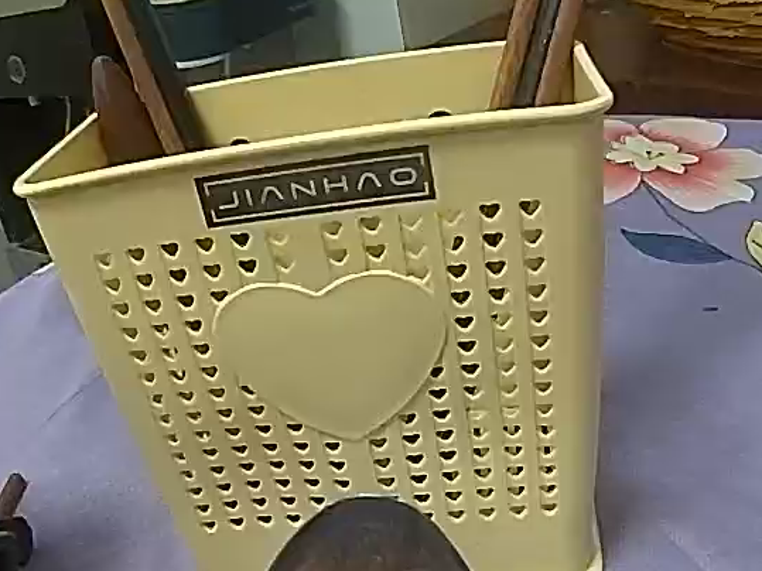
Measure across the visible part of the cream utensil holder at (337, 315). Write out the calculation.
Physical size ~ 13.0 cm
Edges: (87, 335), (600, 319)
Size in the image = sqrt((600 - 87)**2 + (335 - 319)**2) = 513 px
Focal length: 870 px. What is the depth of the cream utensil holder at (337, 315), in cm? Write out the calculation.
Distance = focal length * physical size / size in the image = 870 * 13.0 / 513 = 22.0 cm
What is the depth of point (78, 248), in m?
0.202
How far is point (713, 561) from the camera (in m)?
0.263
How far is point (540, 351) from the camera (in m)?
0.211
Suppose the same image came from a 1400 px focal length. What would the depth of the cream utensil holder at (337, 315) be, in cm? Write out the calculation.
Distance = focal length * physical size / size in the image = 1400 * 13.0 / 513 = 35.5 cm
